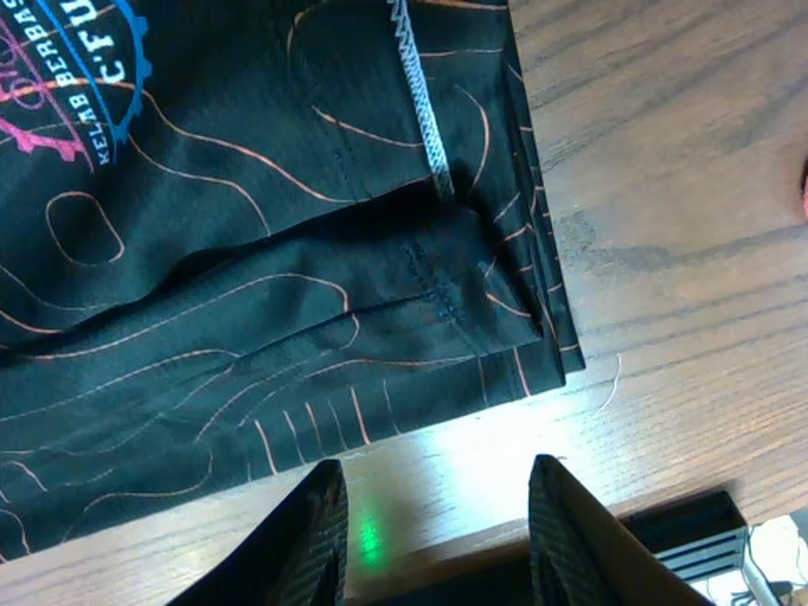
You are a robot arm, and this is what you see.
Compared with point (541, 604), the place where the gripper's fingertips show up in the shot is higher.
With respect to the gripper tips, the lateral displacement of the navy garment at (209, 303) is 2.2 inches to the left.
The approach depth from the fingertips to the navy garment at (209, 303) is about 2.0 inches.
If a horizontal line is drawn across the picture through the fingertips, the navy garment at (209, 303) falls above it.
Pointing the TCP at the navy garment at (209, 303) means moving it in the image up.
